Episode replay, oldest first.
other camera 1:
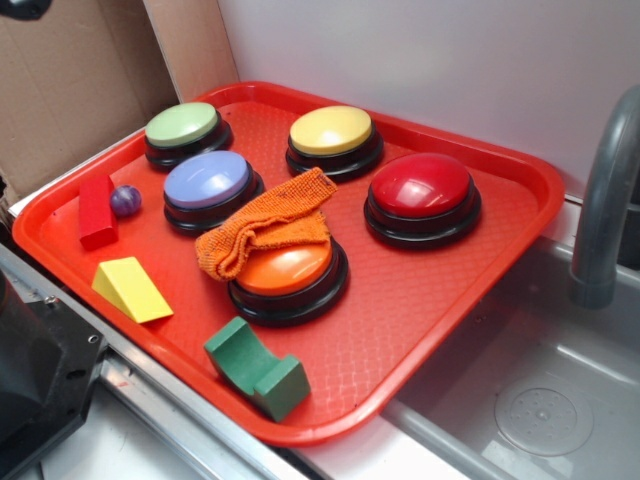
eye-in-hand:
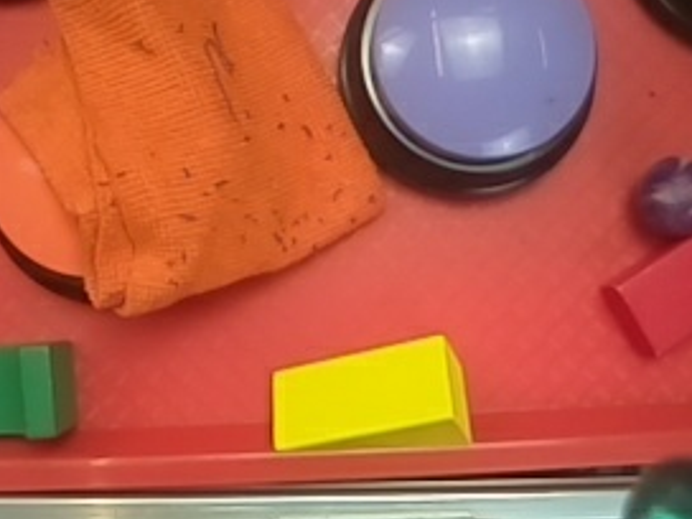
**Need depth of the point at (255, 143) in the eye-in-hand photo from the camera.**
261 millimetres.

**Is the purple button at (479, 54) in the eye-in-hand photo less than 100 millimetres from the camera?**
no

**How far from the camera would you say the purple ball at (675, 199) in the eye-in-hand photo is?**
About 273 millimetres from the camera.

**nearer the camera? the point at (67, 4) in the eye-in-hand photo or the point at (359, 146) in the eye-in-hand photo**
The point at (67, 4) in the eye-in-hand photo is the nearer one.

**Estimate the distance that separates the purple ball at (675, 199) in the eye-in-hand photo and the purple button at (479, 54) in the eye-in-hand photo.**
79 millimetres or so.

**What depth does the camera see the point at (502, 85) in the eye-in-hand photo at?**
It's roughly 260 millimetres from the lens.

